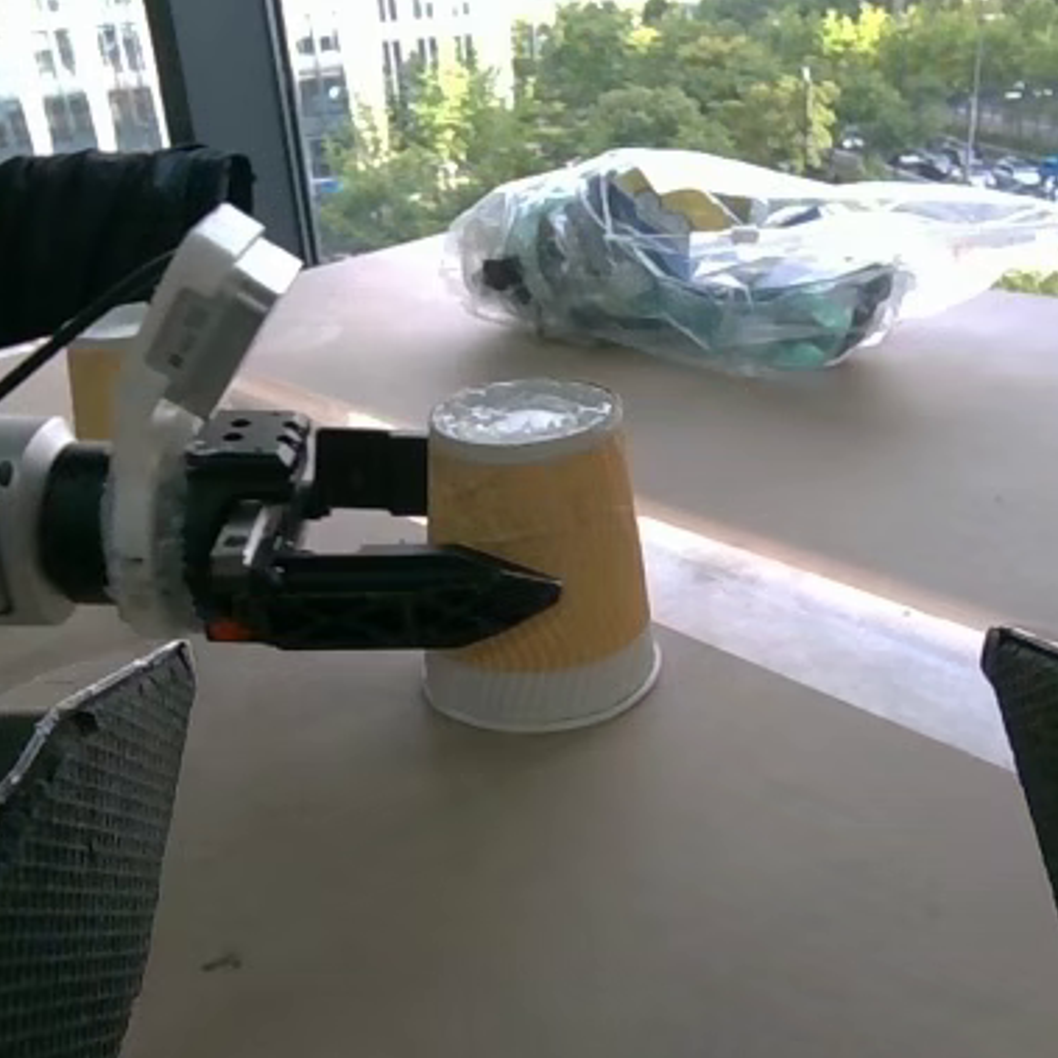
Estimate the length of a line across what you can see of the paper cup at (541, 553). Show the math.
True size ≈ 10.0 cm
Opposite edges: (541, 381), (541, 729)
Apparent size = 729 - 381 = 348 px
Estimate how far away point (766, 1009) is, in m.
0.227
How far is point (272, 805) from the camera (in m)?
0.298
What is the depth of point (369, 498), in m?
0.357
